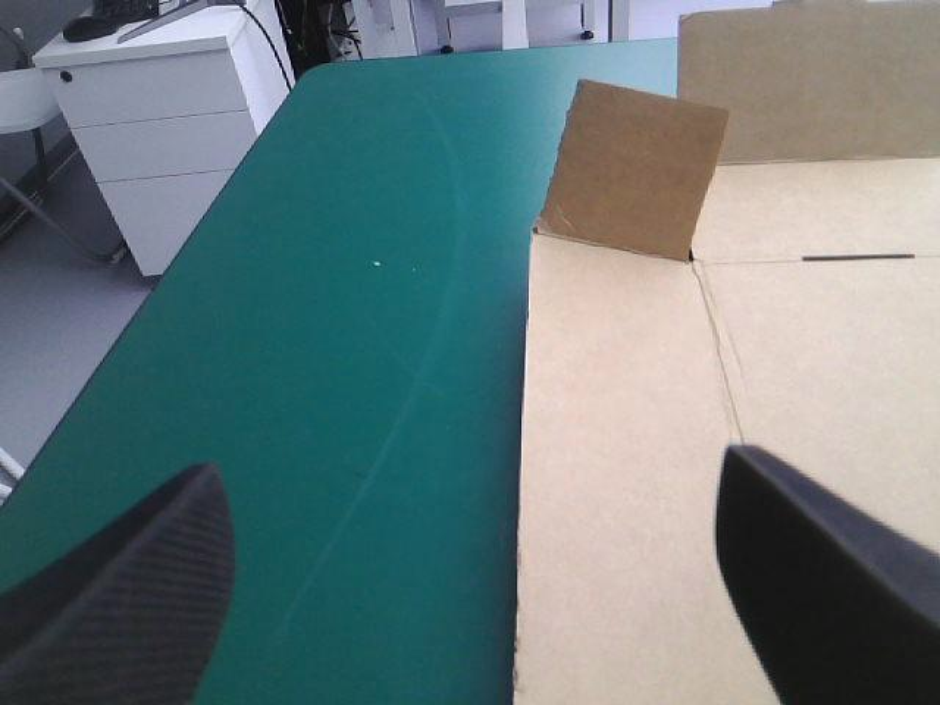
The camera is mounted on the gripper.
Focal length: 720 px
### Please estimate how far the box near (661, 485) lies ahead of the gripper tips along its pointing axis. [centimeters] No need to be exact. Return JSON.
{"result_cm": 17}

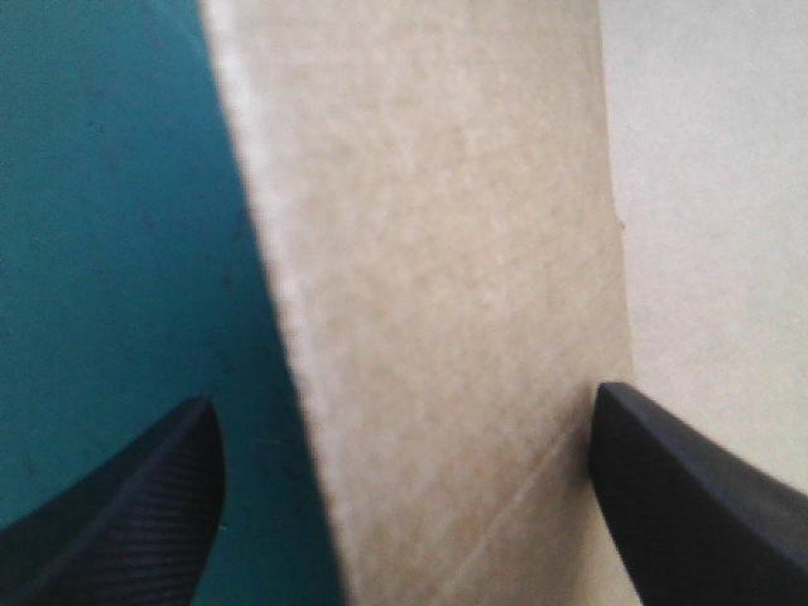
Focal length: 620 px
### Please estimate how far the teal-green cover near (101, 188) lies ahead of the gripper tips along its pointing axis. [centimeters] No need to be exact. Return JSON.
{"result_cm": 7}

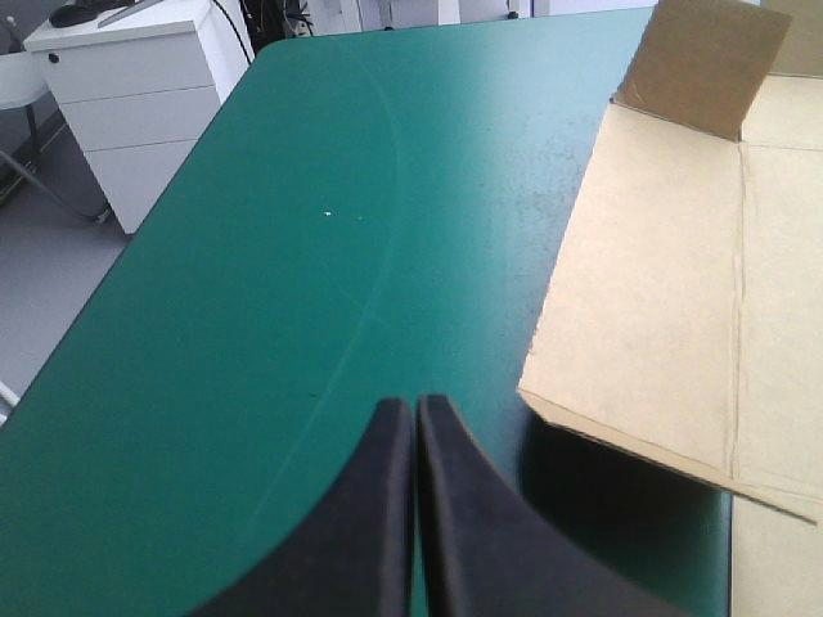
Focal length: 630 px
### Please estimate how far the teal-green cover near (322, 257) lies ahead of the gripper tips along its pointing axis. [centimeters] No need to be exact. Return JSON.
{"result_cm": 31}

